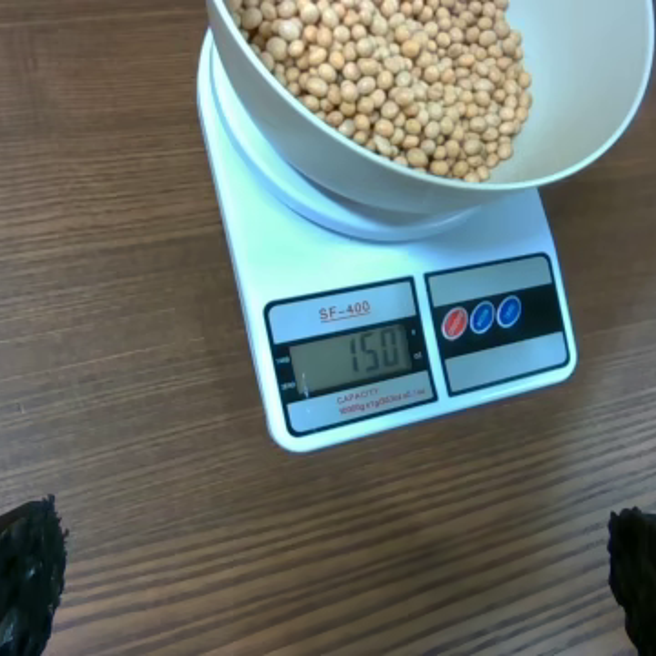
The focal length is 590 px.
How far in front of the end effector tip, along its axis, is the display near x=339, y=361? 0.145 m.
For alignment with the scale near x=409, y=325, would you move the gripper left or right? Easy: right.
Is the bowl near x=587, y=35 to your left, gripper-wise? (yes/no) No.
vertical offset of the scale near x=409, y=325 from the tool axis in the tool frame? You'd move 0.040 m down.
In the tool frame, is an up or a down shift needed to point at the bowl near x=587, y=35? Shift up.
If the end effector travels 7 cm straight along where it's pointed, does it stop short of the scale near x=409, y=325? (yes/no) Yes.
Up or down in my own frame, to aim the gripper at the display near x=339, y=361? Shift down.
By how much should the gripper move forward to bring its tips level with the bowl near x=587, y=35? That'd be 0.196 m.
